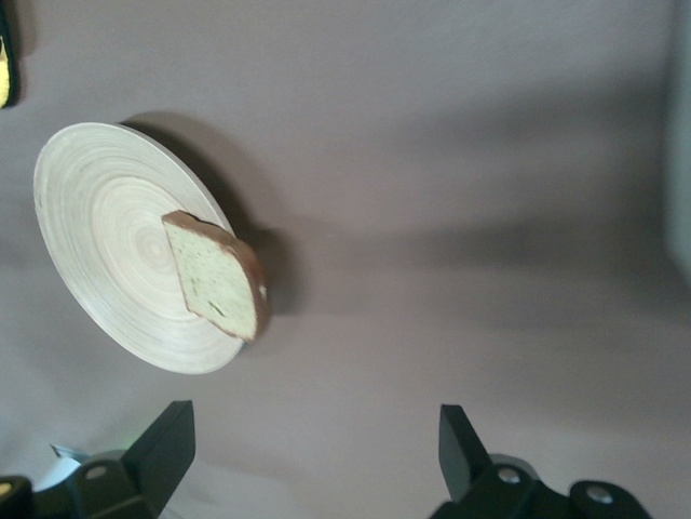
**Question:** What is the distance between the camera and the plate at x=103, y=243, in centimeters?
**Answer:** 51.0

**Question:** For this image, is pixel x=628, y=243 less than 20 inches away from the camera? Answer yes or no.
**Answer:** yes

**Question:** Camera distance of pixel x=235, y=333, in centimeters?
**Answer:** 41.4

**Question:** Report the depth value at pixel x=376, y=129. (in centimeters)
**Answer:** 33.4

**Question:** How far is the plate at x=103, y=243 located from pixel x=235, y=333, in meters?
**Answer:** 0.232

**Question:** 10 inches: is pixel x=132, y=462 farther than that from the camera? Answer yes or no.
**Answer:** no

